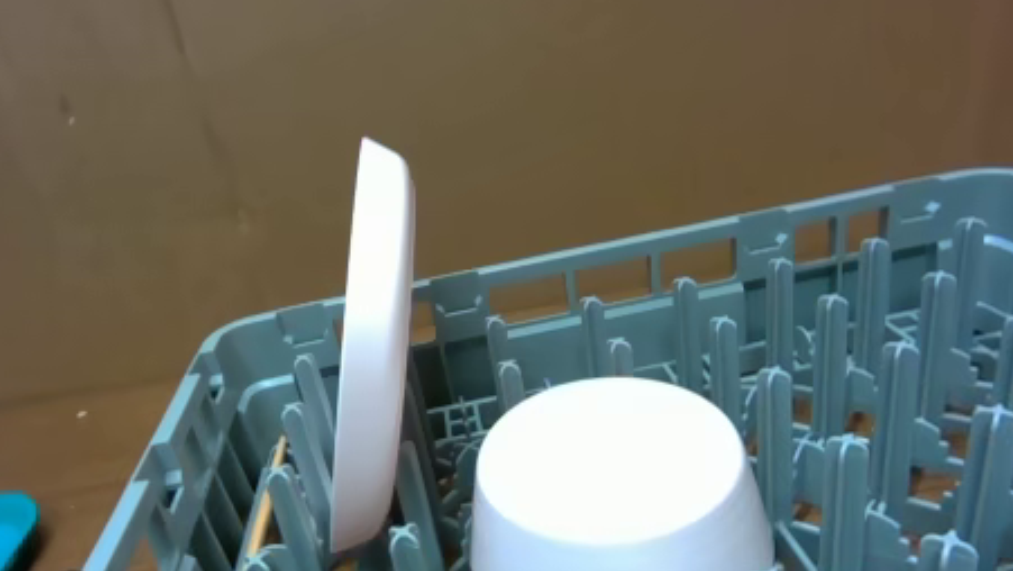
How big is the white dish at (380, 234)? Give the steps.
Real size ~ 15.3 cm
Edge pixels: (359, 542), (389, 152)
Apparent size = sqrt((389 - 359)**2 + (542 - 152)**2) = 391 px
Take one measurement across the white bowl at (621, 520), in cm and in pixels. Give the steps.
Real size ~ 10.3 cm
Edge pixels: (475, 514), (764, 514)
Apparent size = 764 - 475 = 289 px
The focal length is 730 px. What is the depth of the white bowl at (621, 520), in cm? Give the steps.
Depth = focal length * real size / apparent size = 730 * 10.3 / 289 = 26.0 cm
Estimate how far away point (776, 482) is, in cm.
32.6
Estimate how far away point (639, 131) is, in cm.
57.6
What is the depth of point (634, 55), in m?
0.55
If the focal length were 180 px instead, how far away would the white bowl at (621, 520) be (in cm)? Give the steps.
Depth = focal length * real size / apparent size = 180 * 10.3 / 289 = 6.4 cm
